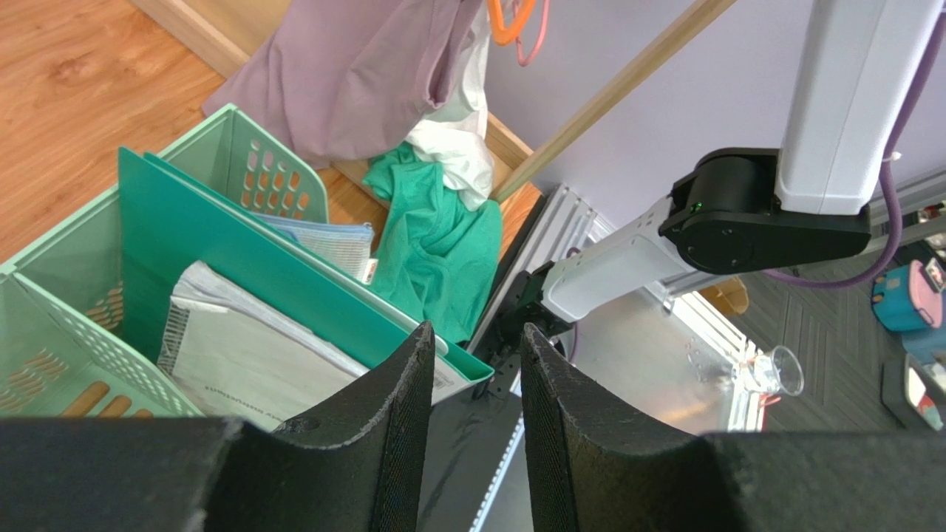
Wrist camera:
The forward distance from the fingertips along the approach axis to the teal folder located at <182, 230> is 12.1 centimeters.
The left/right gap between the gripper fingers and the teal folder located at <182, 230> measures 18.1 centimeters left.
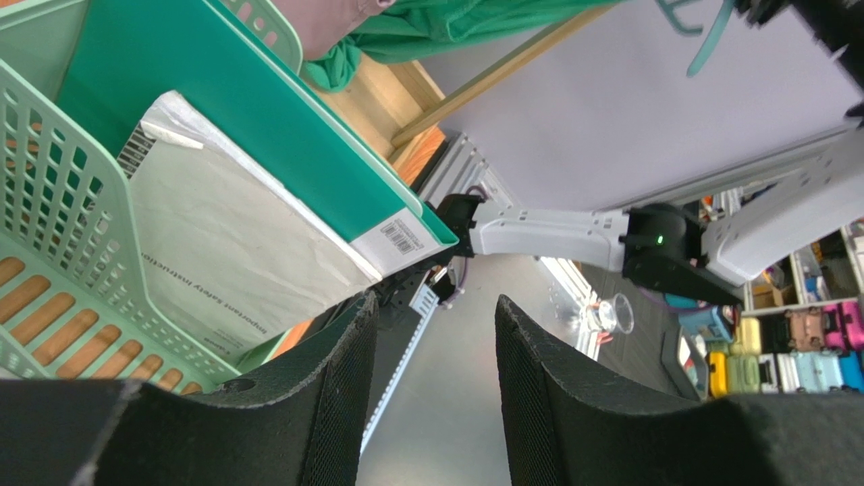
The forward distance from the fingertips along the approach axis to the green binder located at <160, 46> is 16.5 centimeters.
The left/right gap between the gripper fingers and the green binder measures 16.0 centimeters left.
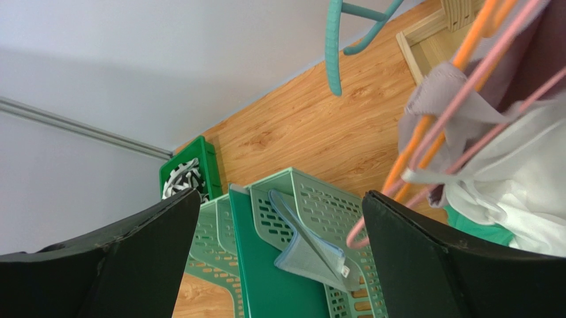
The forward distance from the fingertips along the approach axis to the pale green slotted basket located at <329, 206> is 16.0 centimeters.
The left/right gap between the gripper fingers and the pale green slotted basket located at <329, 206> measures 8.4 centimeters right.
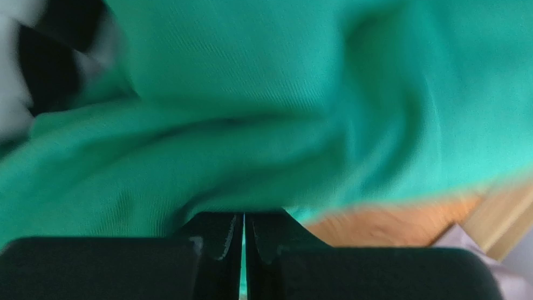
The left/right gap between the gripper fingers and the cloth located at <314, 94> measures 1.9 centimeters right.
